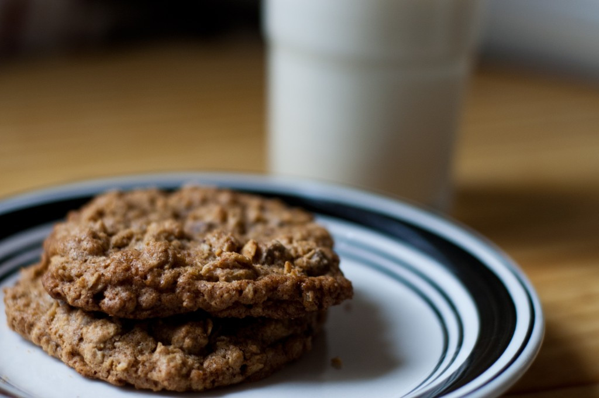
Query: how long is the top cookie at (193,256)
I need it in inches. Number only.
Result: 3.2
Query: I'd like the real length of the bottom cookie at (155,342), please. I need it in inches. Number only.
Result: 3.3
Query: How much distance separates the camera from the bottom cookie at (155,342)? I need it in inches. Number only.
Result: 11.4
